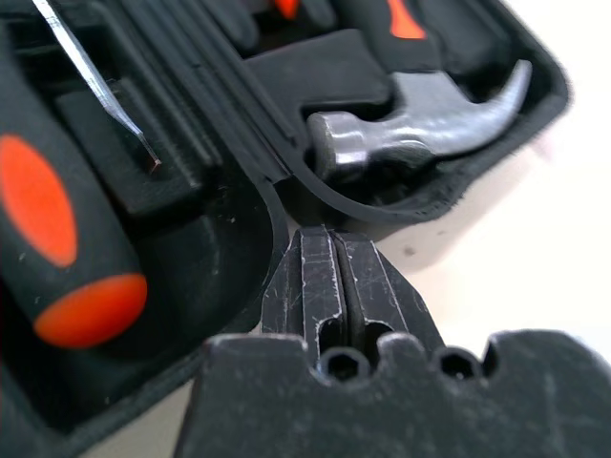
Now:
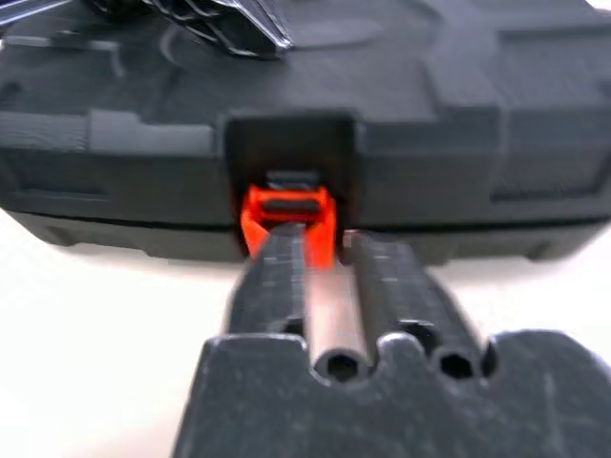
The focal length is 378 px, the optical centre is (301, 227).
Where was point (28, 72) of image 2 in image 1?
out of view
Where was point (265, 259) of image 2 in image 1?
on the gripper
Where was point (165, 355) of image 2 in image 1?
out of view
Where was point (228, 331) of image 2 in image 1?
on the gripper
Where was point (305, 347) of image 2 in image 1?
on the gripper
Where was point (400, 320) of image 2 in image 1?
on the gripper
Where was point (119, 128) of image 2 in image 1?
out of view
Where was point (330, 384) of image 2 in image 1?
on the gripper
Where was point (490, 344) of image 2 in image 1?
on the gripper
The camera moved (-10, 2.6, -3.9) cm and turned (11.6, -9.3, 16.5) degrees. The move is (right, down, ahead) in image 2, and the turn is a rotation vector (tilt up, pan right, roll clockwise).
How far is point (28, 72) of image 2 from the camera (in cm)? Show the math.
Match in image 1: out of view, so can't triangulate
Depth by eye ≈ 12.6 cm
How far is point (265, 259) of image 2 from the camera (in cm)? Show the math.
Match in image 1: it moves with the camera, so can't triangulate
Depth by eye ≈ 8.3 cm
